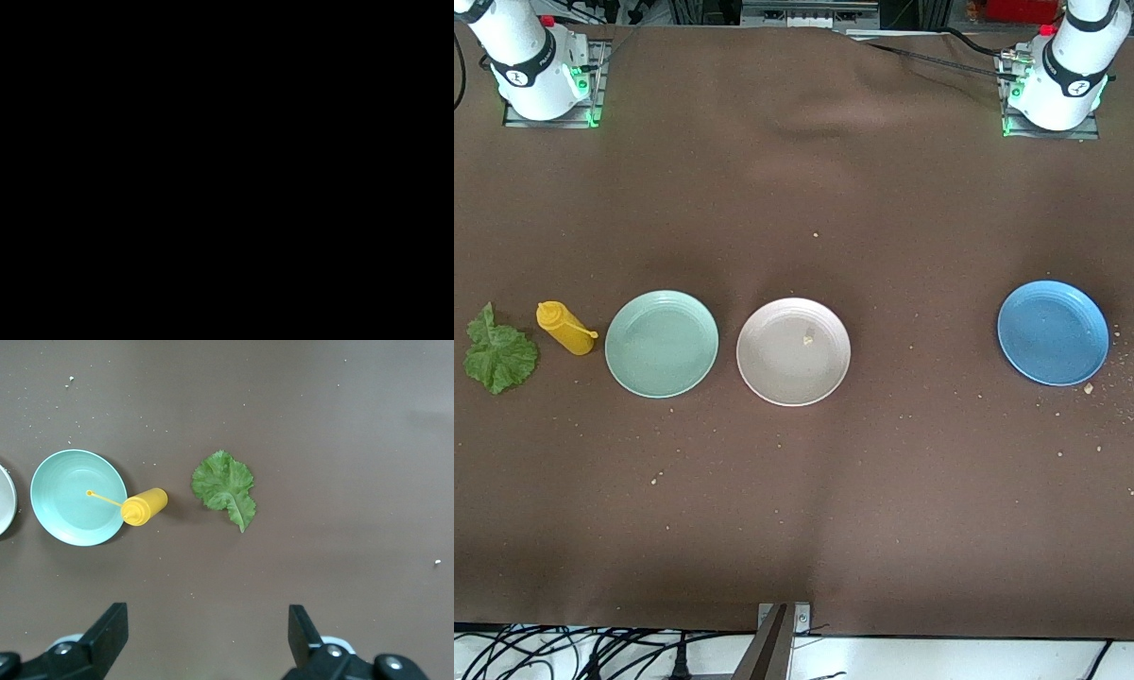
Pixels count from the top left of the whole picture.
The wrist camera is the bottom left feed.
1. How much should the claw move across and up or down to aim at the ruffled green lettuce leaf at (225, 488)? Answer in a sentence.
In the plane normal to the approach direction, the tool must move to align with the ruffled green lettuce leaf at (225, 488) by 9 millimeters to the right and 60 millimeters up.
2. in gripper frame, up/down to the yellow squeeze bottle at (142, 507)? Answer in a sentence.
The up/down move of the end effector in its own frame that lines it up with the yellow squeeze bottle at (142, 507) is 35 millimeters up.
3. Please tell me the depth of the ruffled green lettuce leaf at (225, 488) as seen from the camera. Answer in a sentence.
The camera depth at the ruffled green lettuce leaf at (225, 488) is 559 millimeters.
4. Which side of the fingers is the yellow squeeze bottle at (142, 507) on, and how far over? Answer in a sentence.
The sideways correction needed to align the end effector with the yellow squeeze bottle at (142, 507) is 122 millimeters to the left.
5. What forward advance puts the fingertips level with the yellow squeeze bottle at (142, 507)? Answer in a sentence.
Projected onto the approach axis, the distance from the fingertips to the yellow squeeze bottle at (142, 507) comes to 273 millimeters.
